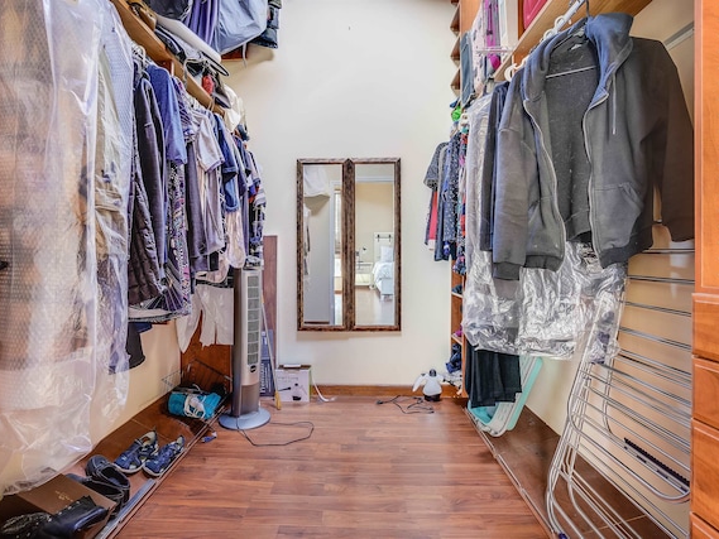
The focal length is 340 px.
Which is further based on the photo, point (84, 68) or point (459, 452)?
point (459, 452)

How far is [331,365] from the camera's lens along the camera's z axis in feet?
8.39

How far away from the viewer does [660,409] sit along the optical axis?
38.8 inches

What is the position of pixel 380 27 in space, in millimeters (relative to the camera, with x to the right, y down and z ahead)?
(157, -1840, 2575)

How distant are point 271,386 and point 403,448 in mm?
1074

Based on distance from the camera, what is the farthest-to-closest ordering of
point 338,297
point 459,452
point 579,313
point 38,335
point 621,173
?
point 338,297, point 459,452, point 579,313, point 621,173, point 38,335

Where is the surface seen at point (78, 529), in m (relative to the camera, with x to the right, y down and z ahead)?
(-0.90, 0.83, 1.05)

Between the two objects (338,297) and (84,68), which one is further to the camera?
(338,297)

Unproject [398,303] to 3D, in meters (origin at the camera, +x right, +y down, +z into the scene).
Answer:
(0.29, 0.26, 2.56)

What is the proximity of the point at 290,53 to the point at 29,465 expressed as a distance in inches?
110

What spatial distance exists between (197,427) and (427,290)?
1760 mm

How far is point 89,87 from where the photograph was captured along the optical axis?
741 millimetres

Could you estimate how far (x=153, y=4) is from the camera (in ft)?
4.60

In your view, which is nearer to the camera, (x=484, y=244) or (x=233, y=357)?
(x=484, y=244)

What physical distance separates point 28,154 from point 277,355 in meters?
2.07

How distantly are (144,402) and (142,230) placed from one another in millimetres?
1489

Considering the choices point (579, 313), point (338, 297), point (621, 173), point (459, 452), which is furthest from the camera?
point (338, 297)

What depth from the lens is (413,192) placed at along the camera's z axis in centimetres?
257

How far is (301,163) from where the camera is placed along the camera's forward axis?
2.54m

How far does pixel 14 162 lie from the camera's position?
0.68 metres

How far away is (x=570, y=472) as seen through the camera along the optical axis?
1241mm

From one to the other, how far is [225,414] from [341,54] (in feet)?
8.83

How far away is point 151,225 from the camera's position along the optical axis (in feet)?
3.30
